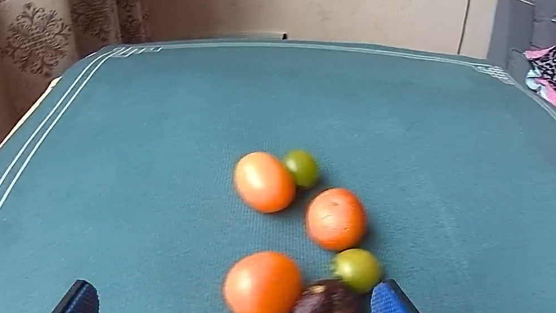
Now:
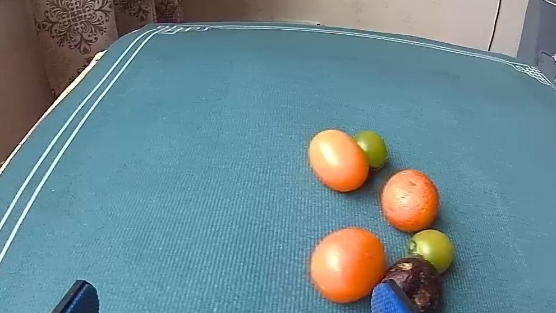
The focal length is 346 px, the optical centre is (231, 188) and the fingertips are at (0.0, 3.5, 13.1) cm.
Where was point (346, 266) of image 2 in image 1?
[256, 290]
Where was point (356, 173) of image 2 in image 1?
[281, 194]
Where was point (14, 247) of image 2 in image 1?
out of view
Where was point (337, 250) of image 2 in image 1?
[248, 274]
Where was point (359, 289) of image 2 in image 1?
[270, 311]
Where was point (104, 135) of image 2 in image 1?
[53, 163]
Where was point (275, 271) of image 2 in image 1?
[195, 293]
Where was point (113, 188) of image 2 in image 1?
[57, 216]
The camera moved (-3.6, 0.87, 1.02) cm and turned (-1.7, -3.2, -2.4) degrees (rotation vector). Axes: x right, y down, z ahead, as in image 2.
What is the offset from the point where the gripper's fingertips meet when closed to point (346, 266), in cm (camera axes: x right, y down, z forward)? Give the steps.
In image 1: (256, 290)
Lens distortion: too large to triangulate
Depth by eye ≈ 15.7 cm
Right of the camera ≈ 5.5 cm
Down from the camera ≈ 3.8 cm
Offset = (right, down, depth) - fingertips = (5.5, 3.8, 15.7) - (0.0, 3.5, 13.1) = (5.5, 0.3, 2.6) cm
Would the fingertips close on that exact spot? no
